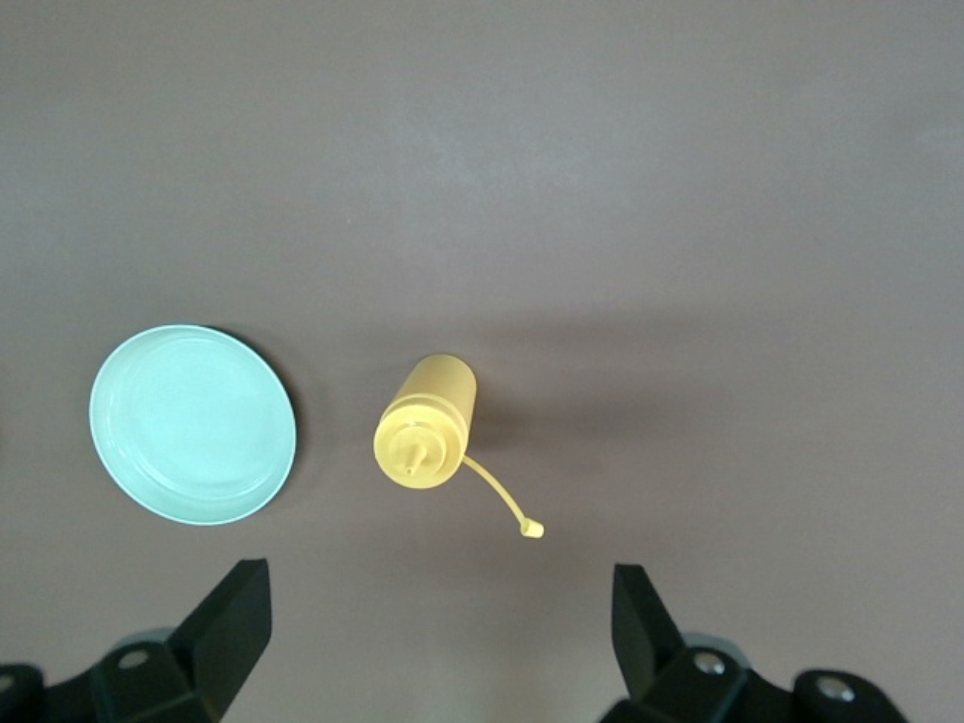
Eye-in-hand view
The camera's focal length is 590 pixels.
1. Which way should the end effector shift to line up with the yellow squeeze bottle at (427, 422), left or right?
left
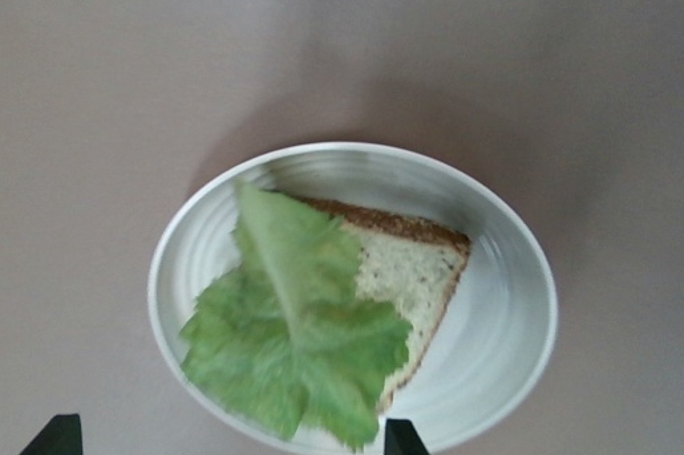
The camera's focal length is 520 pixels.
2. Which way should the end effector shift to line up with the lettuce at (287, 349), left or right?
right
